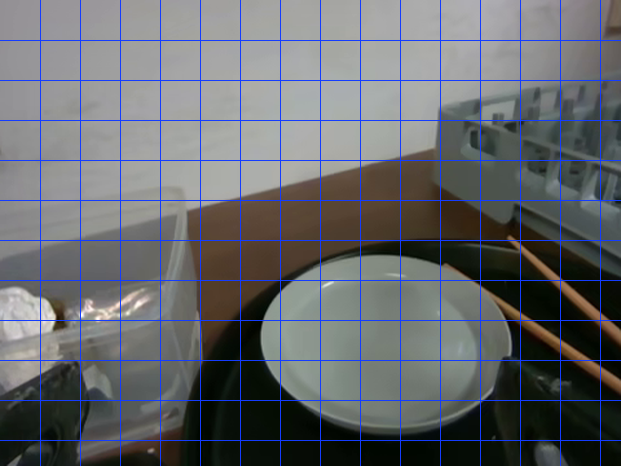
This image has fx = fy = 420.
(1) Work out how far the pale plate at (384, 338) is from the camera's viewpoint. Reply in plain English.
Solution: It's 34.7cm away.
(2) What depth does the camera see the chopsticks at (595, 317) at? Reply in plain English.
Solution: The depth is 32.0cm.
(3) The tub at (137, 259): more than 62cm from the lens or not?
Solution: Nope
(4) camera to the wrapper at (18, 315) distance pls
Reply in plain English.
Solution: Roughly 34.6cm.
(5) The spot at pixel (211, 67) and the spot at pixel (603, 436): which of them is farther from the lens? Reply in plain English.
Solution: That would be the spot at pixel (211, 67).
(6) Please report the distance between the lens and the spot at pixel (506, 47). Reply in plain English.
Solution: About 70.8cm from the camera.
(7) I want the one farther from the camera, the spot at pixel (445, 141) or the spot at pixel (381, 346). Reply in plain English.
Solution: It would be the spot at pixel (445, 141).
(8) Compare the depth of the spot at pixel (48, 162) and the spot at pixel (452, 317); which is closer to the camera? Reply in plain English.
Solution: The spot at pixel (452, 317) is in front.
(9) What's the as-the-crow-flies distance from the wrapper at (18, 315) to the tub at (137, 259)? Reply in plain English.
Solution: Roughly 11.1cm.
